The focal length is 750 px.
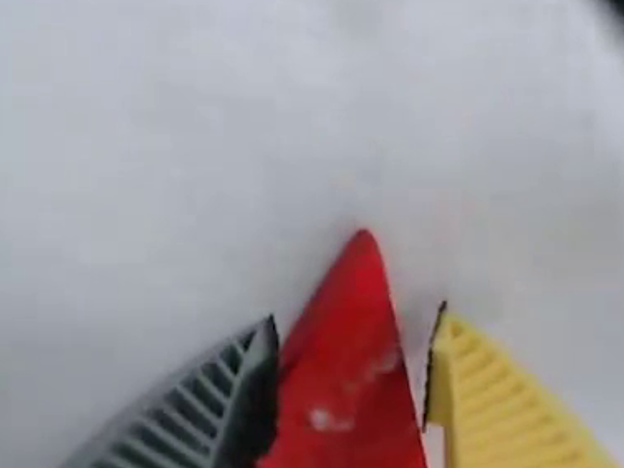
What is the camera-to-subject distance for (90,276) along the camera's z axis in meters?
0.120

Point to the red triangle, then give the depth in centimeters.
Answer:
(338, 445), 13.0 centimeters

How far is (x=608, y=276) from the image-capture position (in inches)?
5.34

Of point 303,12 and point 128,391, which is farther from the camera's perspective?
point 128,391

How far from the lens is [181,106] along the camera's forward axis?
0.365 ft

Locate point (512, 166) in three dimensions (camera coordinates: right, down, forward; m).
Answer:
(0.033, -0.011, 0.124)

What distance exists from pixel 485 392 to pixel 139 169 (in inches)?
2.42

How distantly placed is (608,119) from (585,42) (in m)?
0.014

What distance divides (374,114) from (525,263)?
0.130 feet

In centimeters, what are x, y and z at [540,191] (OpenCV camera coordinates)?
(3.9, -0.7, 12.7)

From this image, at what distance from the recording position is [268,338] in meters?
0.123

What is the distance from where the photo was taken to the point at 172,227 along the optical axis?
119 mm

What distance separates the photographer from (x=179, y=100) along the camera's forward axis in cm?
11.1

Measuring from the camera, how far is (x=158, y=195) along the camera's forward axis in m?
0.116

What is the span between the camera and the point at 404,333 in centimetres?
13.2

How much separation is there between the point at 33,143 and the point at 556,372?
0.101 metres
